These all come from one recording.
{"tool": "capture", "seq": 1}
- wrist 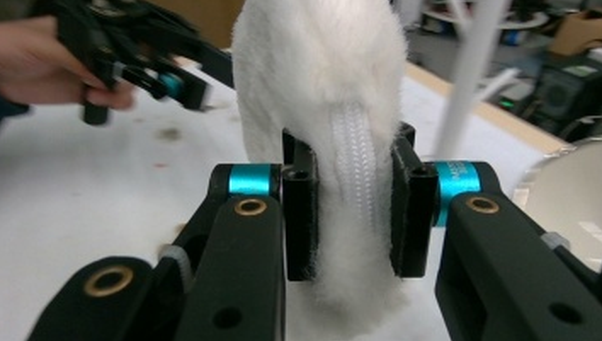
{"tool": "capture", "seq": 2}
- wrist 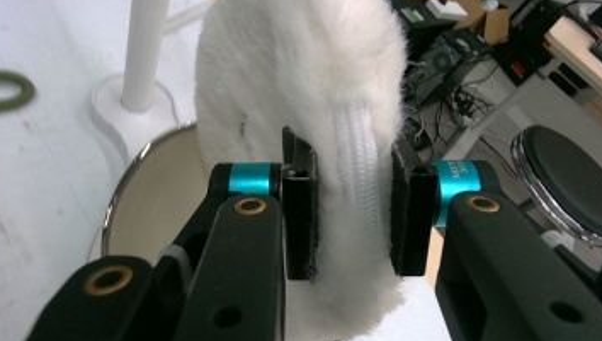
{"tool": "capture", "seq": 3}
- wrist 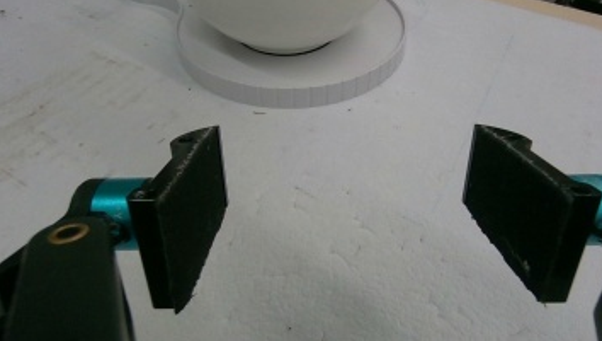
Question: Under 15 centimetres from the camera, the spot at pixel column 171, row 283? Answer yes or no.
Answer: yes

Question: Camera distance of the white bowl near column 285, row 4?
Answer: around 18.7 centimetres

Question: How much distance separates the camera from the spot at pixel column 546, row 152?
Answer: around 19.9 centimetres

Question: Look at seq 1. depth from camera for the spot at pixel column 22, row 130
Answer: around 41.6 centimetres

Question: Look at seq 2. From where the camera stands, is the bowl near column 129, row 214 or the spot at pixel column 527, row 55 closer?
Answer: the bowl near column 129, row 214

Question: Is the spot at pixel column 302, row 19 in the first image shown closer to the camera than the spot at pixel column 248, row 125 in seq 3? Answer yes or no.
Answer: yes

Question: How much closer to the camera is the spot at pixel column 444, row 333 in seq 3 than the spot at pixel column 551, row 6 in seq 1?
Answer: 261.5 centimetres

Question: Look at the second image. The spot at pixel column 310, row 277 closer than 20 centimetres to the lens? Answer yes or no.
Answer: yes

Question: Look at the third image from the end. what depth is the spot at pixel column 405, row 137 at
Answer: around 10.7 centimetres

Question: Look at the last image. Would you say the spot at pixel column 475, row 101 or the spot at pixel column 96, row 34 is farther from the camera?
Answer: the spot at pixel column 96, row 34

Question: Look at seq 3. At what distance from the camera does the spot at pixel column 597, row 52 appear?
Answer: around 26.1 centimetres

